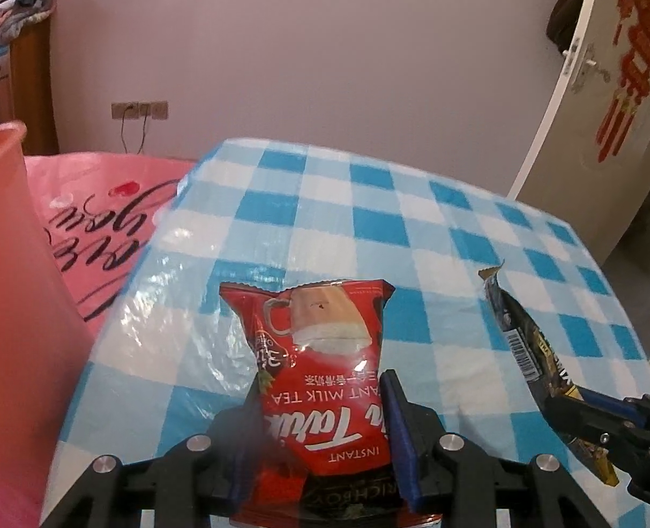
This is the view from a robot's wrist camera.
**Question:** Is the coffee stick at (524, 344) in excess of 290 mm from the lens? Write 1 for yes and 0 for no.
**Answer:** 0

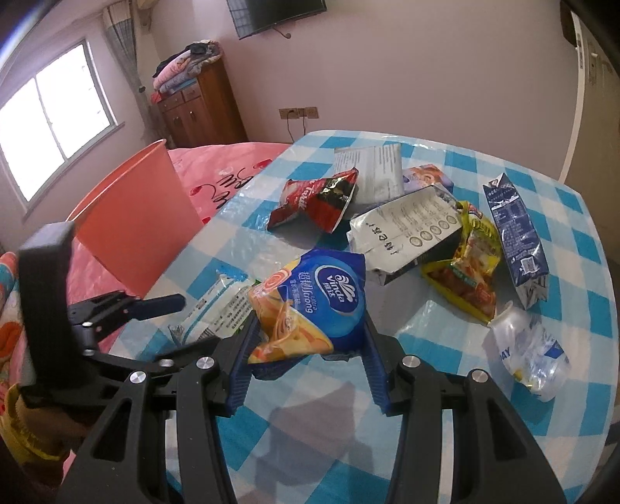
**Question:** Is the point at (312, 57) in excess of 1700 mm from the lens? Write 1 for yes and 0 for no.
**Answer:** 0

